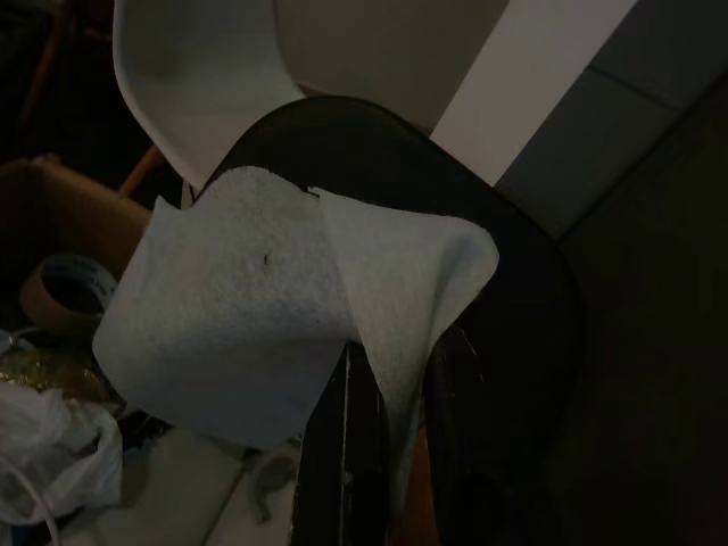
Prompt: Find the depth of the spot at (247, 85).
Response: 90.5 centimeters

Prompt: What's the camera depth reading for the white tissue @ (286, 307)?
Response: 9.0 centimeters

